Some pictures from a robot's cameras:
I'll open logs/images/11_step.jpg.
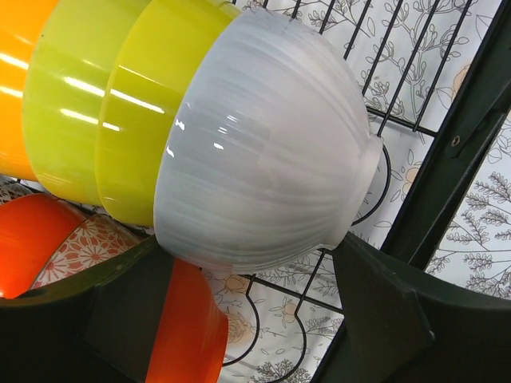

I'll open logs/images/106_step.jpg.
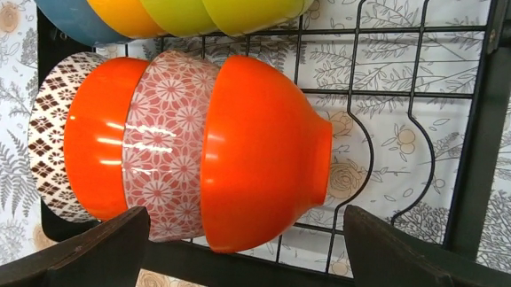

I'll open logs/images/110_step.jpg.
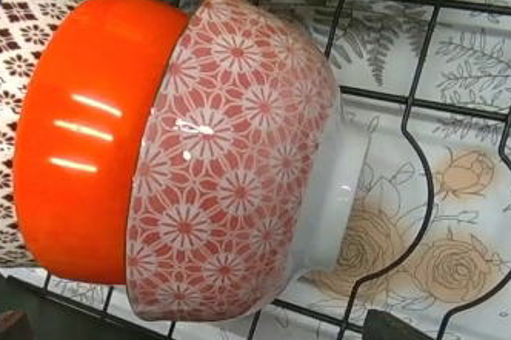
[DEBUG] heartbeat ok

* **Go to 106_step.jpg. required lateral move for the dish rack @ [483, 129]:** Right.
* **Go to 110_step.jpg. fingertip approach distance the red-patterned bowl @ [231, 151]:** 4.1 cm.
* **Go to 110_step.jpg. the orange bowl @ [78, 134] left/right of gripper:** Left.
